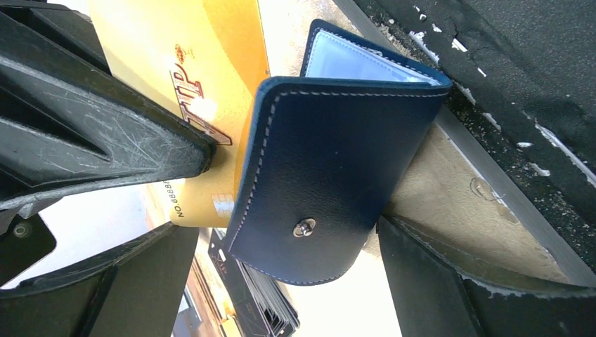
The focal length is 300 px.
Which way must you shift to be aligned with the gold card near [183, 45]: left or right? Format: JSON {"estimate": "left"}
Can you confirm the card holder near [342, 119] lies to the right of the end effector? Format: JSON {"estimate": true}
